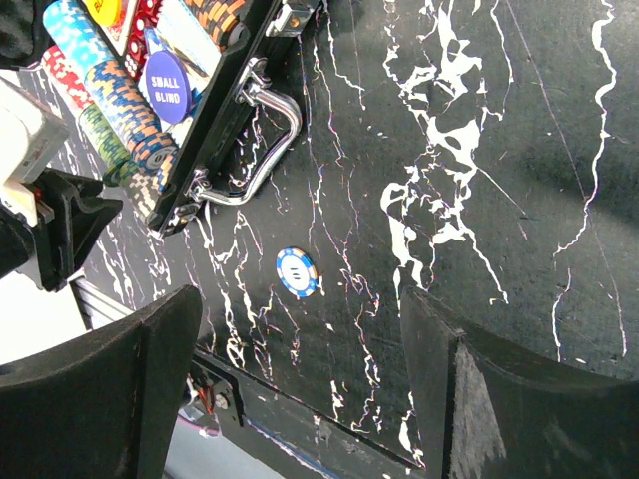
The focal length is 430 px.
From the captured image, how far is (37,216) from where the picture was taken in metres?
0.257

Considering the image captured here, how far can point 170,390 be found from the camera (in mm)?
118

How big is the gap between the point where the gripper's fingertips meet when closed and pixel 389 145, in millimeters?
126

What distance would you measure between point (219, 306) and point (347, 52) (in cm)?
28.2

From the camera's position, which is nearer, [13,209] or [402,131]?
[402,131]

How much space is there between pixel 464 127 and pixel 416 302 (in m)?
0.122

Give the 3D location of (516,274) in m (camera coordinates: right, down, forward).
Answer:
(0.100, 0.018, 0.219)

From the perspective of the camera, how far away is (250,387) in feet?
1.486

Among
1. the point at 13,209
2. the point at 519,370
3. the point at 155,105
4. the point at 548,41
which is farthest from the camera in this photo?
the point at 155,105

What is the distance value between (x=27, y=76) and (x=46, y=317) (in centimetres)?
37.5

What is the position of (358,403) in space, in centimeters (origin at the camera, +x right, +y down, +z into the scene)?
(3.1, 12.9, 33.8)

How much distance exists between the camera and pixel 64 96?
1.253 feet

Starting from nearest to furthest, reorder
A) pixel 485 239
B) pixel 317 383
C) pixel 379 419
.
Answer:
pixel 485 239, pixel 379 419, pixel 317 383

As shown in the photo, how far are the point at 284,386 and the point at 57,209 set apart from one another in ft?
0.798

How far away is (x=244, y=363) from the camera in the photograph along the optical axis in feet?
1.435

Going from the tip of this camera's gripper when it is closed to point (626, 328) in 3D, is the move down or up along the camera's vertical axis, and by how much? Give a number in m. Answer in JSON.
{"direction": "down", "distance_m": 0.021}

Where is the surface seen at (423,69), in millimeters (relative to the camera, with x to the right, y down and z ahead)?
(52, -84, 214)

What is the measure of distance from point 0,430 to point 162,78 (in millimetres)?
277

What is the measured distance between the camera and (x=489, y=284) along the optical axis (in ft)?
0.756

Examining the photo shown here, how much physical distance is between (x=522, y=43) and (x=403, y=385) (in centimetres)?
22.0

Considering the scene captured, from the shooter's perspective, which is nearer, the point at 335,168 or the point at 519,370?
the point at 519,370

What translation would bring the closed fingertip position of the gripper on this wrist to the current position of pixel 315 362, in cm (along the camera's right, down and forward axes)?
(0.4, 8.3, 20.9)

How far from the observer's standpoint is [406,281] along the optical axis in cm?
26.6

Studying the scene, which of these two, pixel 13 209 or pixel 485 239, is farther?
pixel 13 209

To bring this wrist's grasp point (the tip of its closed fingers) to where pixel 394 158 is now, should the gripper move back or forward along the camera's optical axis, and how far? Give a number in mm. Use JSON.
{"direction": "forward", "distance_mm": 93}

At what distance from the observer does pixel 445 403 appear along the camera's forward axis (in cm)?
9.4

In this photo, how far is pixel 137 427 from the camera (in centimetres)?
9.7
